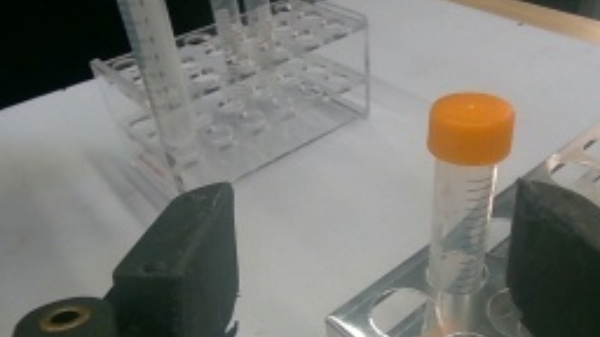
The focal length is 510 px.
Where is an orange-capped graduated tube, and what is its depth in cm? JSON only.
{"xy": [469, 136], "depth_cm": 12.2}
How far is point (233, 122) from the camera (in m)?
0.30
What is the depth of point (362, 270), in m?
0.26
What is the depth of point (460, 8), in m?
0.52
